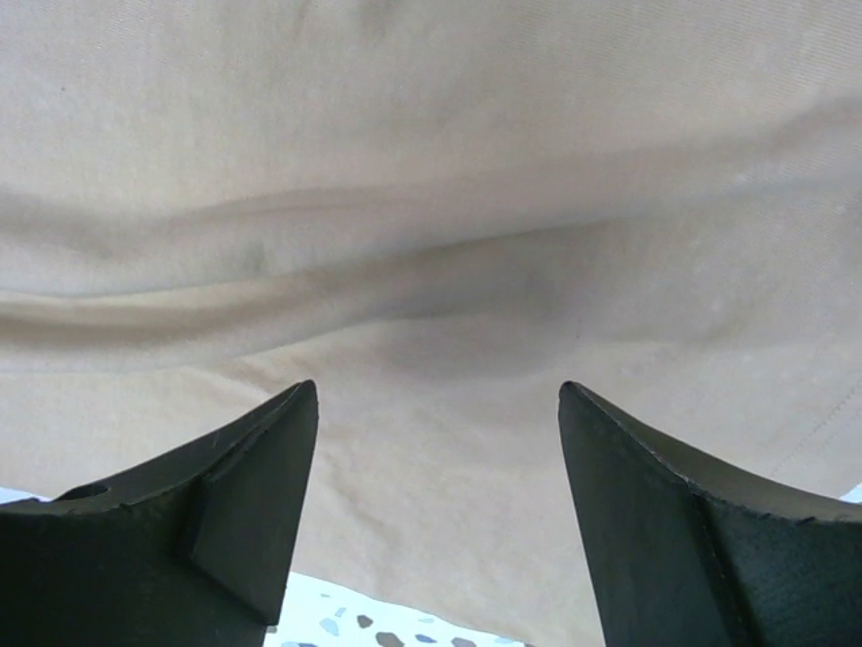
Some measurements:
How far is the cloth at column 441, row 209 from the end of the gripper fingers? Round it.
2 inches
